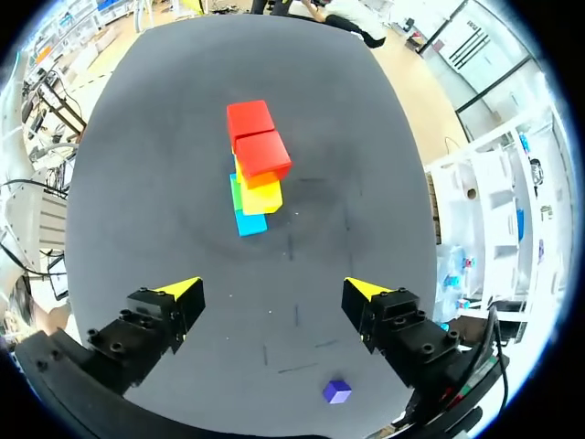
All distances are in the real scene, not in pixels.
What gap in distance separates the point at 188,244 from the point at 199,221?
3.1 cm

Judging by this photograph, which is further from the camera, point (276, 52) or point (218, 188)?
point (276, 52)

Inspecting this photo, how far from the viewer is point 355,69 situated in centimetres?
32.5

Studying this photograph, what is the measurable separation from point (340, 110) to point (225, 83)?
202mm

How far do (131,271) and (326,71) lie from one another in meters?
0.48

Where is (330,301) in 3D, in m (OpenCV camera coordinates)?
(0.066, 0.117, 0.231)

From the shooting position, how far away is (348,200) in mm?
260

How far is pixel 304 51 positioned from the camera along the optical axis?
31.0 centimetres

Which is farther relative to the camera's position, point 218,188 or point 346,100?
point 346,100

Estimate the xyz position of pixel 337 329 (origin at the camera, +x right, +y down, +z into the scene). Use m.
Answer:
(0.080, 0.162, 0.226)

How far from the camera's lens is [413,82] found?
1.49 meters

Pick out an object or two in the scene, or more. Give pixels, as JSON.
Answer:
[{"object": "purple cube", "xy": [335, 391]}]

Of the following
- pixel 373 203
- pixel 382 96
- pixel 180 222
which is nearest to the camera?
pixel 180 222

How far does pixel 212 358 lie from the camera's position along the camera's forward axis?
190 mm

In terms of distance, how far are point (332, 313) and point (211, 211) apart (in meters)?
0.20

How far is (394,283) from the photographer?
252 mm

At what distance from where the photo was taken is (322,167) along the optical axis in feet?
0.86

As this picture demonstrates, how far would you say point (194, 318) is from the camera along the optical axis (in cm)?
8.5
